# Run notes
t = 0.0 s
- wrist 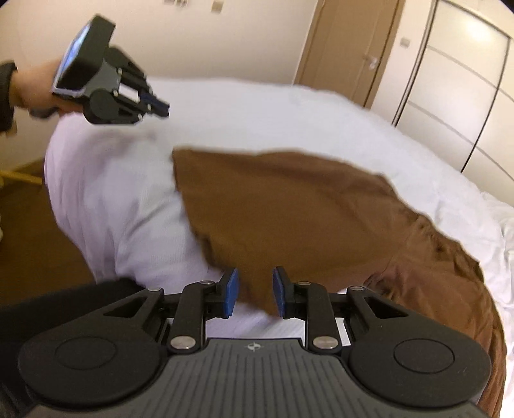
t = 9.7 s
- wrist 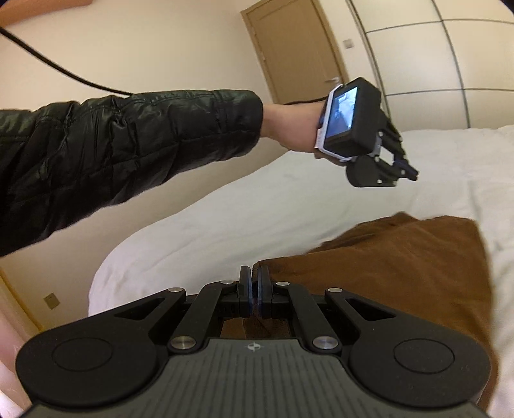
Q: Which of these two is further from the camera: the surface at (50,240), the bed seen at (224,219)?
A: The surface at (50,240).
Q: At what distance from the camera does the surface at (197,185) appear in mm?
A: 1833 mm.
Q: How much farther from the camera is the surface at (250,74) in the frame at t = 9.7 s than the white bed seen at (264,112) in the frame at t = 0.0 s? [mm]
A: 1527 mm.
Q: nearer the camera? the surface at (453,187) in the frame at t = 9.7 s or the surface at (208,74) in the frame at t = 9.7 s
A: The surface at (453,187) in the frame at t = 9.7 s.
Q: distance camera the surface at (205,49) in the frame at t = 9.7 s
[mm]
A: 1692 mm.
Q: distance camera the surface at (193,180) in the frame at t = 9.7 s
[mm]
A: 1797 mm.
